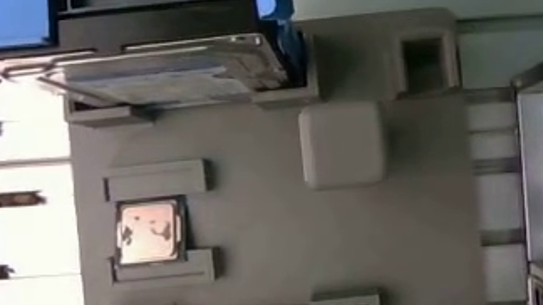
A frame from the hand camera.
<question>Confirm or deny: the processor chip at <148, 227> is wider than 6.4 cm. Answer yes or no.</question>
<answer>No</answer>
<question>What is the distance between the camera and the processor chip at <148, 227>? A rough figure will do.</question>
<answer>About 35 cm.</answer>
